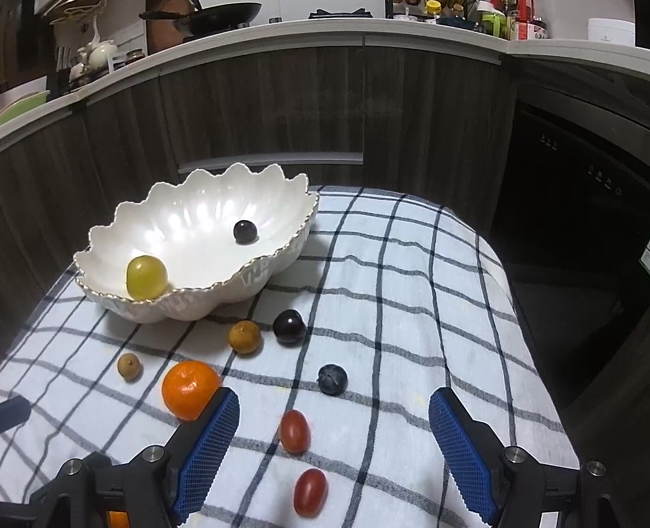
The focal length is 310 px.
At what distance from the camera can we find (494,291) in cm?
27.5

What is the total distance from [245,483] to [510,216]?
0.826 metres

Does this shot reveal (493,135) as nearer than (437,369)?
No

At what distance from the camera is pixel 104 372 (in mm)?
223

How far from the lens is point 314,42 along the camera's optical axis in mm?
651

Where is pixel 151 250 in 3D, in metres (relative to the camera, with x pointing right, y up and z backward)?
(-0.230, 0.024, -0.367)

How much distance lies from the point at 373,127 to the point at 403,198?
426 mm

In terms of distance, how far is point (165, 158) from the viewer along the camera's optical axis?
888 millimetres

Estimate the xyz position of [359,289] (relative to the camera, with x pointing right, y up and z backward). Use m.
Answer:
(0.033, -0.024, -0.295)

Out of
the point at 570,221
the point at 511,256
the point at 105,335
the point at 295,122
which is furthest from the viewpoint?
the point at 295,122

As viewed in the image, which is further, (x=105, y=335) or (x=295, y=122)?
(x=295, y=122)

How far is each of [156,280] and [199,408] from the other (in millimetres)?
150

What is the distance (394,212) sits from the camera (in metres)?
0.413

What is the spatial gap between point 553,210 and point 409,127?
1.405 feet

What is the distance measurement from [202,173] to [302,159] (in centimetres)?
47.9

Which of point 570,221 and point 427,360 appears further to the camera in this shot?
point 570,221

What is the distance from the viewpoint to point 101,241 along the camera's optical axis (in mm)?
314

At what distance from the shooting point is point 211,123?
0.812 metres

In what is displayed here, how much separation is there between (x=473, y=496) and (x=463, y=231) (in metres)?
0.357

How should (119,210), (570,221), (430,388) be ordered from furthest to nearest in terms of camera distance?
1. (570,221)
2. (119,210)
3. (430,388)

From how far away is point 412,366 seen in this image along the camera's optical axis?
21.6 cm

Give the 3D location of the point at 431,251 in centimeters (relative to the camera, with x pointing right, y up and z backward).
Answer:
(11.9, 1.6, -33.8)

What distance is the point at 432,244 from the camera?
0.349 meters
